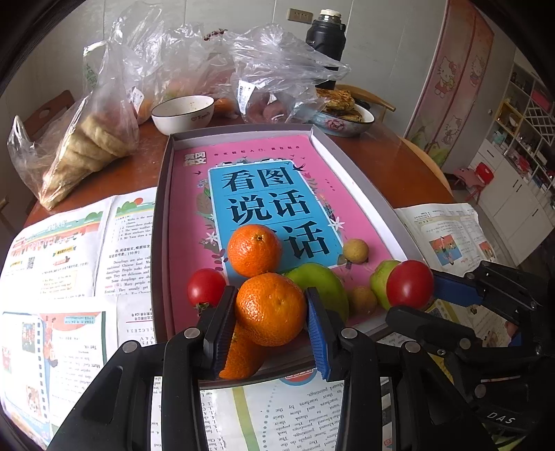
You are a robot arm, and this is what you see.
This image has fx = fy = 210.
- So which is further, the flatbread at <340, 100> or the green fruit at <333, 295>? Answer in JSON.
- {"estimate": "flatbread"}
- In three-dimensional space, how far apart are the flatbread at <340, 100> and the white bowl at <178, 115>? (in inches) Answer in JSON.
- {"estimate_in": 12.2}
